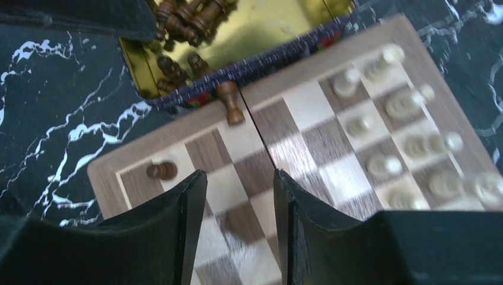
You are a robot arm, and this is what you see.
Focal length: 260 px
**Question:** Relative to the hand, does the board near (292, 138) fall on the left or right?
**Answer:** For the board near (292, 138), it's right.

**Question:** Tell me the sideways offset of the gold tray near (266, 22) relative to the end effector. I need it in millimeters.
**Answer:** From here, 23 mm to the right.

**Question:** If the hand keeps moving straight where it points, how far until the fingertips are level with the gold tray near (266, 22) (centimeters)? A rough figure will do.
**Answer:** I'd say 15 cm.

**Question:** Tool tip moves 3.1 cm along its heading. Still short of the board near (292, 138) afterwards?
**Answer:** Yes

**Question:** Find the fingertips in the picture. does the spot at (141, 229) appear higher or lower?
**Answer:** The spot at (141, 229) is lower in the picture.

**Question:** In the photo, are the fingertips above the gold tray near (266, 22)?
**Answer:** No.

